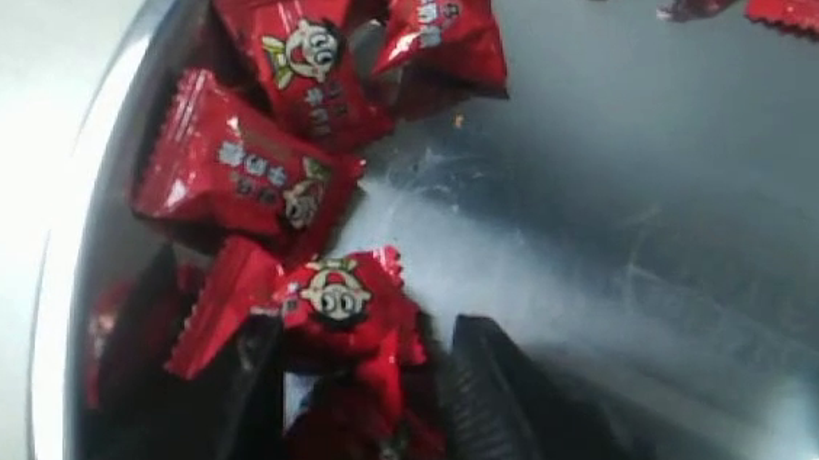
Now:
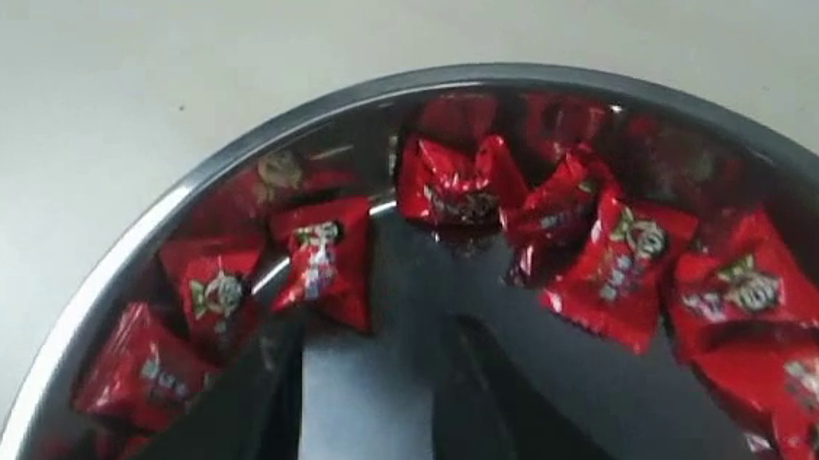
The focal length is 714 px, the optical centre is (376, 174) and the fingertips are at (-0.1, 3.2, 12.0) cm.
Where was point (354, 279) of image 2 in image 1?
[485, 15]
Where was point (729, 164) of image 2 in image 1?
out of view
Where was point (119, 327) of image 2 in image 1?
[179, 103]
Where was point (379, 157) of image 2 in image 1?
out of view
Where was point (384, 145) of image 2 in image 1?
out of view
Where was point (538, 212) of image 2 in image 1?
out of view
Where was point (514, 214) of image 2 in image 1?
out of view
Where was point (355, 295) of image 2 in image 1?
[489, 35]
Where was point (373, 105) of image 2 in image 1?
out of view
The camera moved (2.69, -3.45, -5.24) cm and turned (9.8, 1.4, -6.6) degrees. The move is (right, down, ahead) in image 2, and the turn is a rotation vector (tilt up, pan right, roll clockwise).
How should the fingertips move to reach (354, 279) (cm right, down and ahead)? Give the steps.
Same point in image 1: (485, 15)
Lens distortion: small
With the camera's turn undone = (485, 15) rotated by (-9.8, -1.4, 6.6) degrees = (475, 152)
Shift in y = 152 - 279 = -127 px
Pixels from centre = 152 - 174 = -22 px
Depth = (focal length * move down - pixels from centre * move ahead) / shift = (714 * (-3.45) - (-22) * (-5.24)) / (-127) = (-2463.3 - 115.28) / (-127) = -2578.58 / (-127) = 20.3 cm
Right of the camera = (x - centre x) * depth / focal length = (354 - 376) * 20.3 / 714 = -0.6 cm
Down from the camera = (y - centre y) * depth / focal length = (279 - 174) * 20.3 / 714 = 3.0 cm
From the fingertips = (right, down, depth) - fingertips = (-0.6, 3.0, 20.3) - (-0.1, 3.2, 12.0) = (-0.5, -0.2, 8.3) cm
Would the fingertips close on that exact spot? no
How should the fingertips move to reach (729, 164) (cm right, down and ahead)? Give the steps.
Same point in image 1: out of view, so can't triangulate
Depth: about 18.7 cm
Right of the camera = (x - centre x) * depth / focal length = (729 - 376) * 18.7 / 714 = 9.2 cm
Down from the camera = (y - centre y) * depth / focal length = (164 - 174) * 18.7 / 714 = -0.3 cm
From the fingertips = (right, down, depth) - fingertips = (9.2, -0.3, 18.7) - (-0.1, 3.2, 12.0) = (9.3, -3.5, 6.7) cm
Would the fingertips close on that exact spot? no
